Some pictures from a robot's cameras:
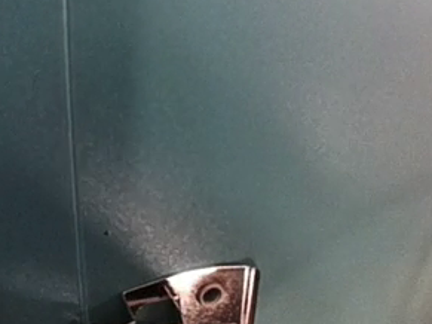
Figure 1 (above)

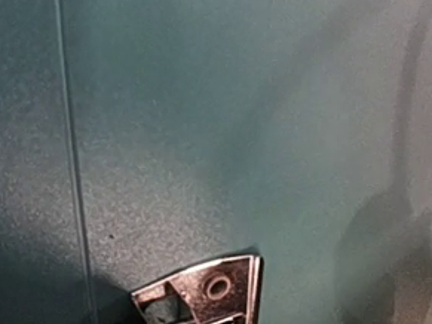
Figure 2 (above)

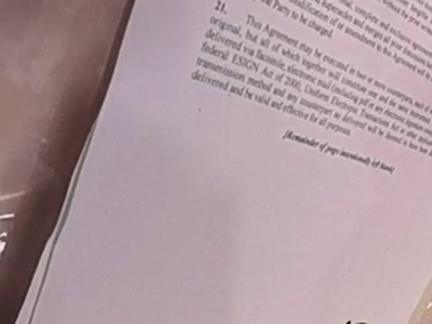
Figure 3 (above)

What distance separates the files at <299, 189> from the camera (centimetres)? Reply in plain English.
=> About 20.1 cm from the camera.
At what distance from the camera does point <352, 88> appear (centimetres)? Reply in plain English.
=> I'd say 19.7 cm.
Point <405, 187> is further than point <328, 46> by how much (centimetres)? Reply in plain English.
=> 5.2 cm more distance.
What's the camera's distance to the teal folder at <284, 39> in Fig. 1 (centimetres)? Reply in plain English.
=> About 9.8 cm.
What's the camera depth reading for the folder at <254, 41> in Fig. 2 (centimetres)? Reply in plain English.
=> I'd estimate 8.6 cm.
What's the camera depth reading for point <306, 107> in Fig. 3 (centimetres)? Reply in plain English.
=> Point <306, 107> in Fig. 3 sits about 18.8 cm away.
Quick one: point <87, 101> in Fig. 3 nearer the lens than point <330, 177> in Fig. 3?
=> Yes
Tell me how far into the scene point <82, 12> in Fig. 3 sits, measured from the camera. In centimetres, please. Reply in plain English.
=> About 14.0 cm from the camera.
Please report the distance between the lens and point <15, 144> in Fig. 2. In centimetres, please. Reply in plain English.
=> 6.8 cm or so.
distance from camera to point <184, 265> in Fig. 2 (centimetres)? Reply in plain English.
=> Around 9.4 cm.
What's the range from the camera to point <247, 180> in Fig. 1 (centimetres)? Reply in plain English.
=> Roughly 10.3 cm.
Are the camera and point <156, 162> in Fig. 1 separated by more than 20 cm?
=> No
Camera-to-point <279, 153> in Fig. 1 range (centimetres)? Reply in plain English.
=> The camera is 10.5 cm from point <279, 153> in Fig. 1.
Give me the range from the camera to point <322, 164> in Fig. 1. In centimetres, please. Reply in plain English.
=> Looks like 11.2 cm.
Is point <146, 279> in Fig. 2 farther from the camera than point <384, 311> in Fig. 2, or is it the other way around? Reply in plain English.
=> Point <384, 311> in Fig. 2 is the more distant one.
